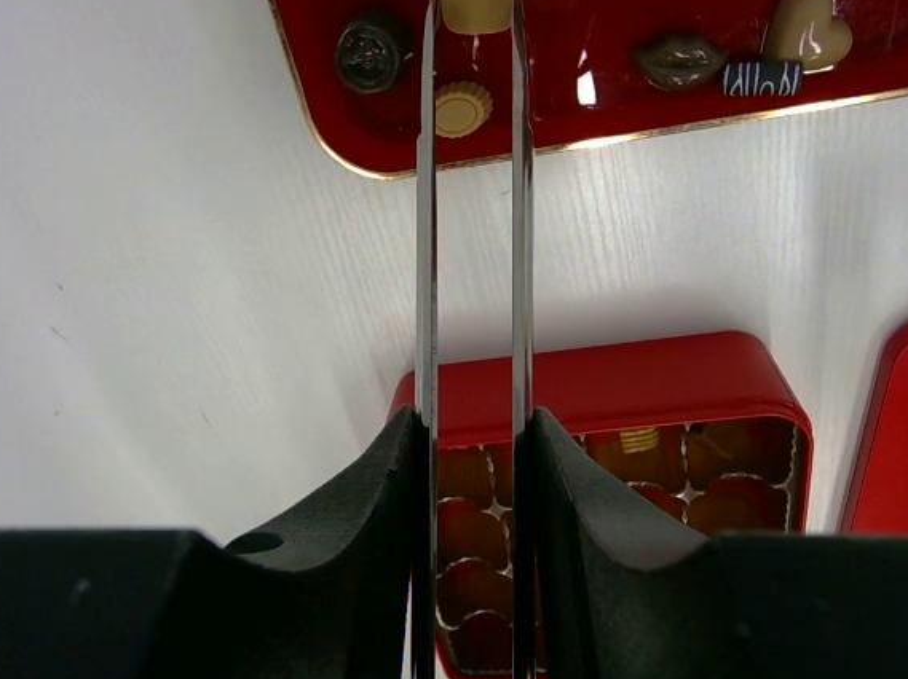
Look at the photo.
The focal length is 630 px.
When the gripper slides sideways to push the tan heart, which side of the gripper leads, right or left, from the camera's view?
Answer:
right
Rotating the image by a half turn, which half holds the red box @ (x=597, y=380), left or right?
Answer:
left
